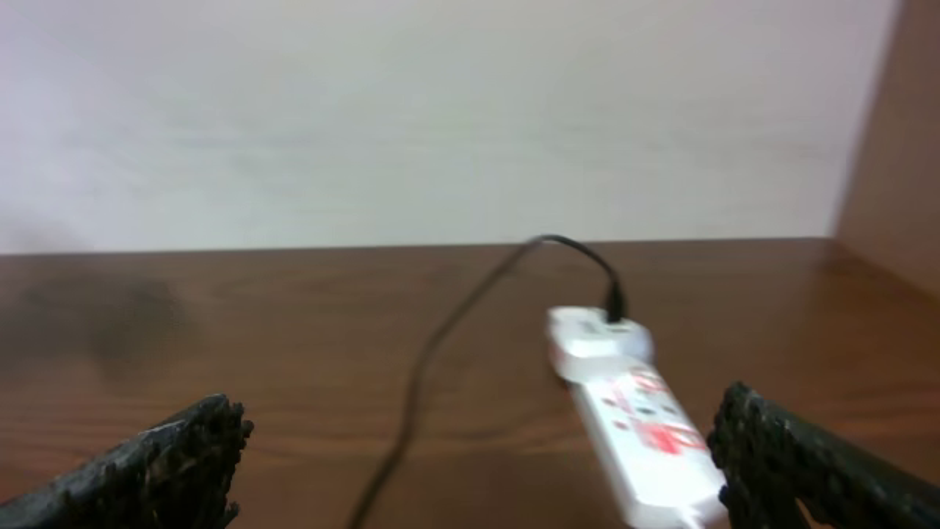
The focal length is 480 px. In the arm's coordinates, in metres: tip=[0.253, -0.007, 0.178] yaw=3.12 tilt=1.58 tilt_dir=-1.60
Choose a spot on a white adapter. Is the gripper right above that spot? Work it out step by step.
White adapter: at (664, 476)
Where the gripper would land: below the image
Offset right in the image: about 0.115 m
Offset up in the image: about 0.132 m
Image right, in the arm's axes = (cos(yaw), sin(yaw)) = (cos(3.12), sin(3.12)) = (-1.000, 0.022)
Image up, in the arm's axes = (-sin(yaw), cos(yaw)) = (-0.022, -1.000)
Move = offset right * image right + offset up * image up = 0.115 * (-1.000, 0.022) + 0.132 * (-0.022, -1.000) = (-0.118, -0.129) m
Target = tip + move = (0.253, -0.007) + (-0.118, -0.129) = (0.135, -0.136) m
Distance to move = sqrt((-0.118)^2 + (-0.129)^2) = 0.175 m
Lined up (within 0.02 m)? 0.175 >= 0.02, so no
